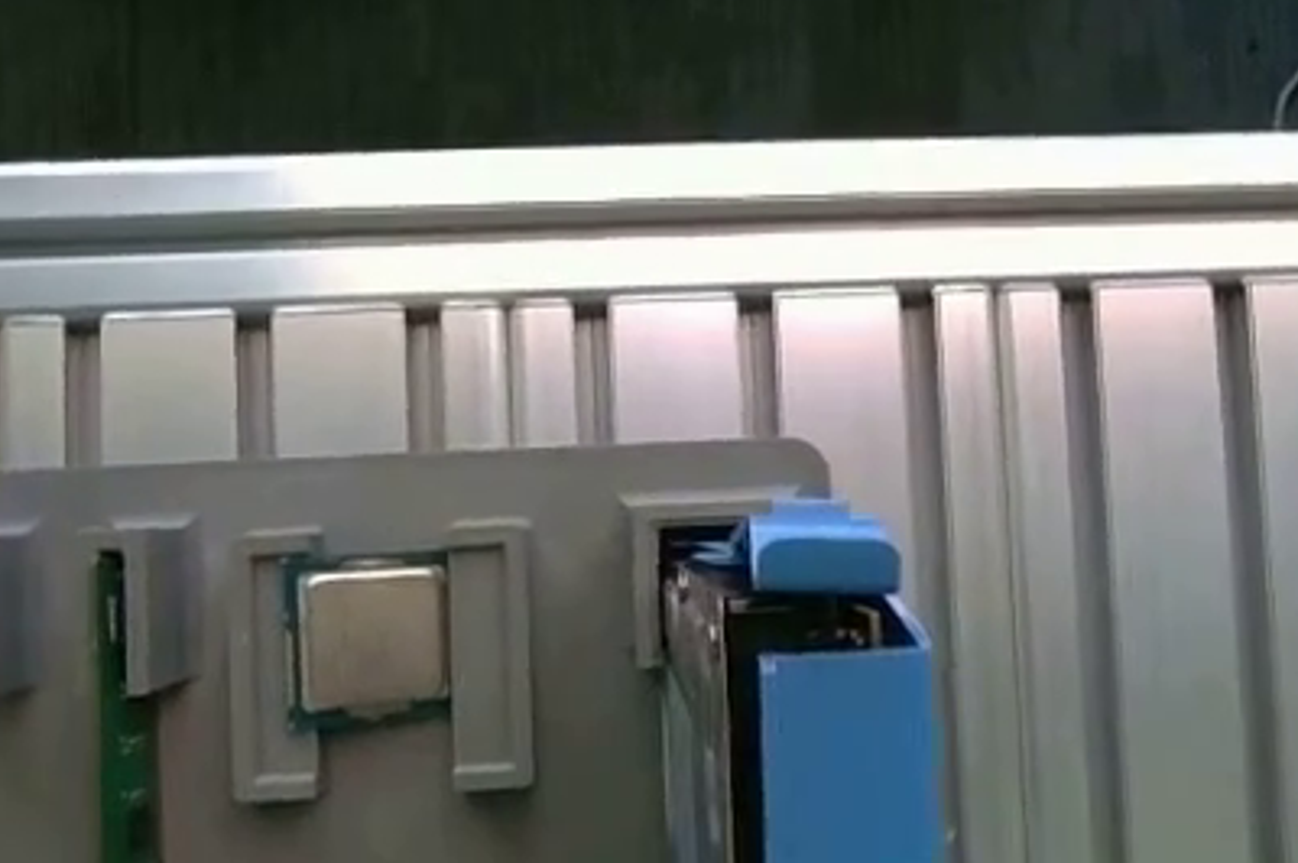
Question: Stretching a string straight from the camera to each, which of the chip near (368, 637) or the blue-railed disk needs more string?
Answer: the chip

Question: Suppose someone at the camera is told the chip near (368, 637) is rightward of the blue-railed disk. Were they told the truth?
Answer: no

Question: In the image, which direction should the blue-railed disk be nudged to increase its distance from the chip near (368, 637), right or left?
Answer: right

